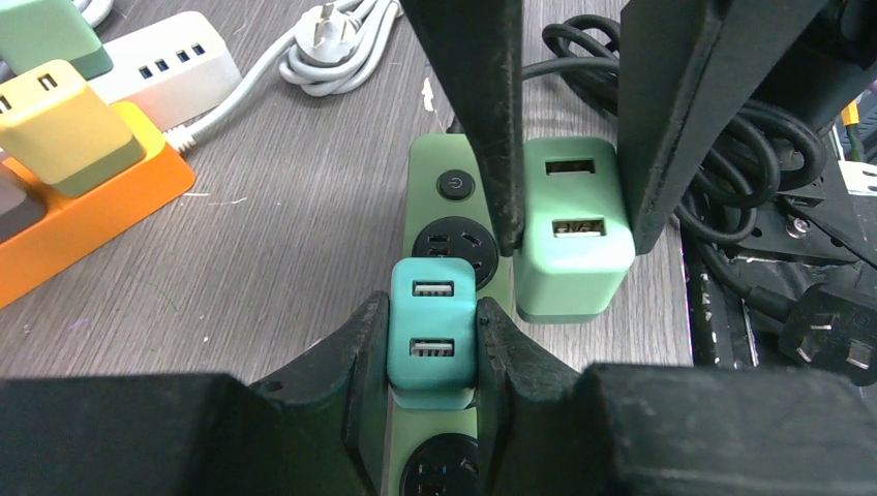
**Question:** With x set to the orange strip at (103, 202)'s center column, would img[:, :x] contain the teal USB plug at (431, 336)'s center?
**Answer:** no

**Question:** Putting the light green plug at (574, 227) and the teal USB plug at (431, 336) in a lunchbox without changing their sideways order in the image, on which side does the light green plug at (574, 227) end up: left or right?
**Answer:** right

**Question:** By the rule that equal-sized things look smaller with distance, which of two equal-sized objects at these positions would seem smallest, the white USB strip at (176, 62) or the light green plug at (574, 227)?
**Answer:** the white USB strip

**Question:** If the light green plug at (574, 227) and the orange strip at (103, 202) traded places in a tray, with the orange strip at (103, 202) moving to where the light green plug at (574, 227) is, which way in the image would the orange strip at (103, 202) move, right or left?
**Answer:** right

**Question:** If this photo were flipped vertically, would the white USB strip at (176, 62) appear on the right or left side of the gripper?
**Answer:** left

